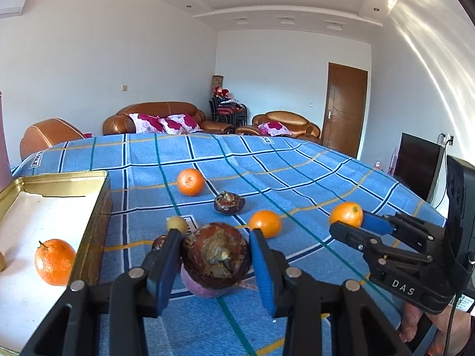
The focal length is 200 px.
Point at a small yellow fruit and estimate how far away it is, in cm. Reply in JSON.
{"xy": [177, 223], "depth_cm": 23.3}
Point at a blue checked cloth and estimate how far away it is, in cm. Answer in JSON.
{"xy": [223, 341], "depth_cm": 11.8}
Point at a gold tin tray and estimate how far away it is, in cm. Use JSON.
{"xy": [72, 184], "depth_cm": 27.3}
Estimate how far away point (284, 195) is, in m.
0.352
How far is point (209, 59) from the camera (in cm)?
397.5
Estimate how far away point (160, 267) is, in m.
0.082
